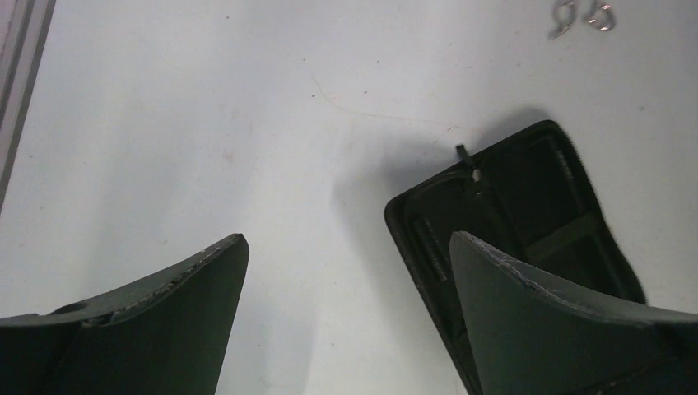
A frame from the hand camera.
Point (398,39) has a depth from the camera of 34.2 centimeters.
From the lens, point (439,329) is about 28.1 centimeters away.
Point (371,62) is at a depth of 33.8 centimeters.
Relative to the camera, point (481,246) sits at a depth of 12.3 centimeters.
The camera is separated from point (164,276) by 9.7 centimeters.
